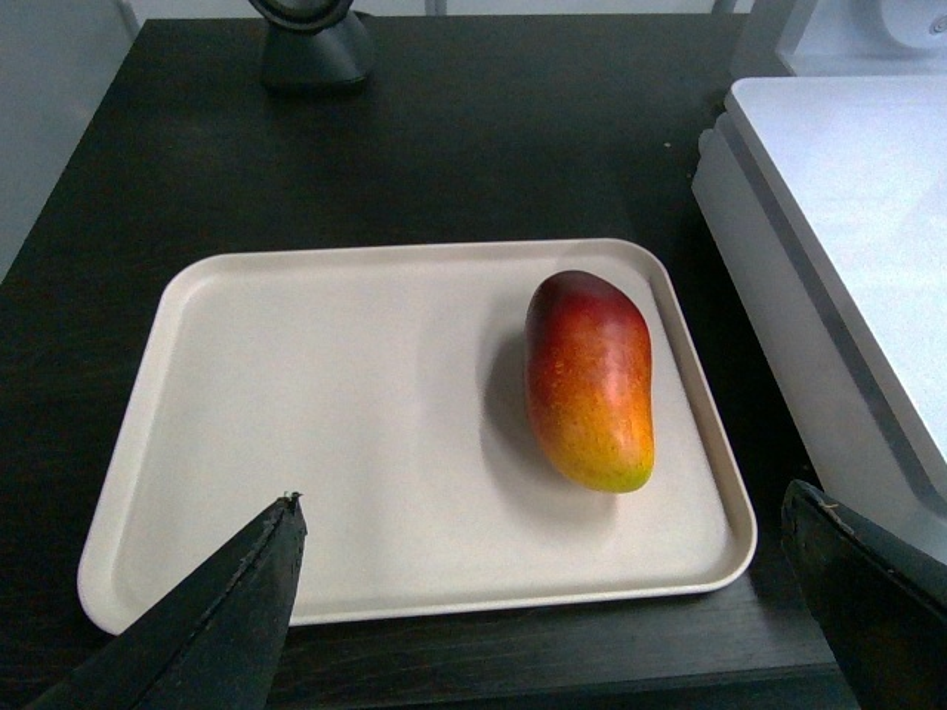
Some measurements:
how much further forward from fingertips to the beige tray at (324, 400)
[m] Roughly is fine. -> 0.19 m
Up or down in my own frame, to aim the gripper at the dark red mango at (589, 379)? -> down
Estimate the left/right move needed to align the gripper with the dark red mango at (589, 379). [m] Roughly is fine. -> 0.04 m right
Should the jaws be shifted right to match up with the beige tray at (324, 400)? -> nope
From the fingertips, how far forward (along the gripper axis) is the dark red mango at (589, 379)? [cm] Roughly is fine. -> 15 cm
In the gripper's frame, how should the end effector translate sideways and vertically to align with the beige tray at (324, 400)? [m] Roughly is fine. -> 0.09 m left, then 0.11 m down
